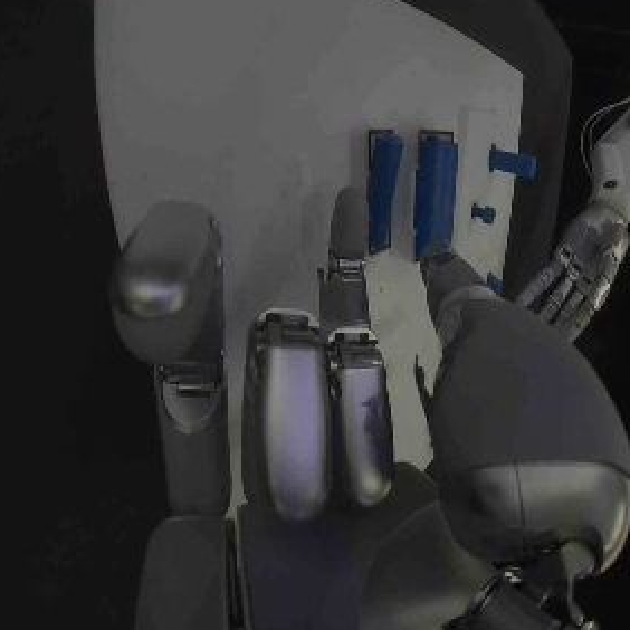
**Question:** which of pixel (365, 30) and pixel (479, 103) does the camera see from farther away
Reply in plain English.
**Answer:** It would be pixel (479, 103).

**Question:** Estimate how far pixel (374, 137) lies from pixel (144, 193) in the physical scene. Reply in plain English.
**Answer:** Around 10.8cm, point to point.

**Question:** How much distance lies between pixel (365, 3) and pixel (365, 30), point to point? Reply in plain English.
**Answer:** ~1.3cm

